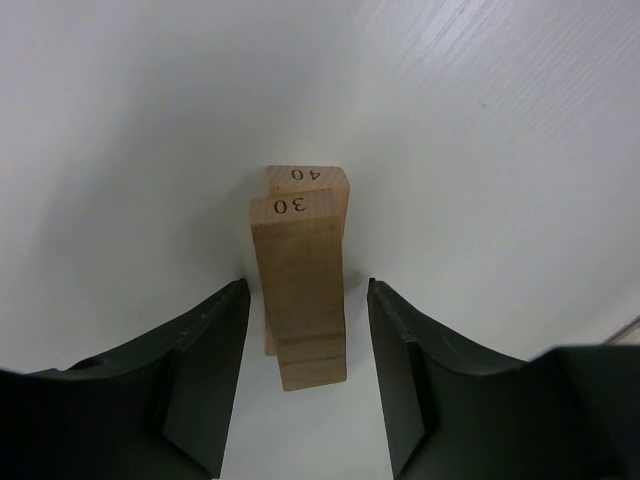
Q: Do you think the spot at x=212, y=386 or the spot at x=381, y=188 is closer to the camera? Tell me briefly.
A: The closer one is the spot at x=212, y=386.
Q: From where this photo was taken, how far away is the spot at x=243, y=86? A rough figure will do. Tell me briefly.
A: Looks like 0.11 m.
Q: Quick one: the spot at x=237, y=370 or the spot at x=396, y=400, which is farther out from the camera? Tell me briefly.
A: Probably the spot at x=237, y=370.
